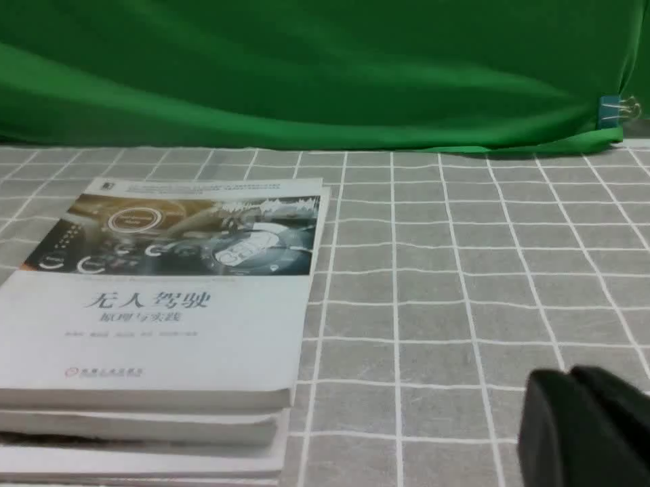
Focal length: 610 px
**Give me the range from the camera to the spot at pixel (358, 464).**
about 0.291 metres

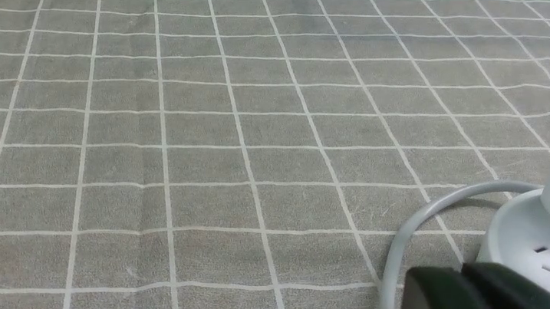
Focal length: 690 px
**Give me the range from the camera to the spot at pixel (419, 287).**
about 0.113 metres

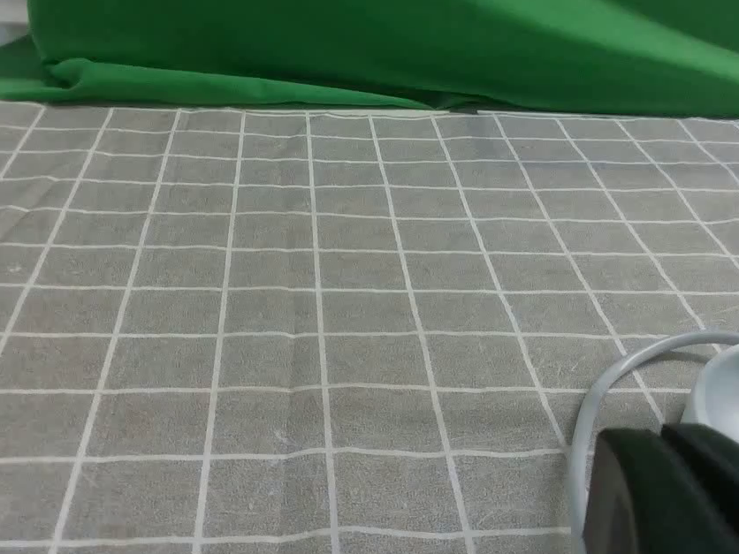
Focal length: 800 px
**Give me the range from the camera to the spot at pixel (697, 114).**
about 0.647 metres

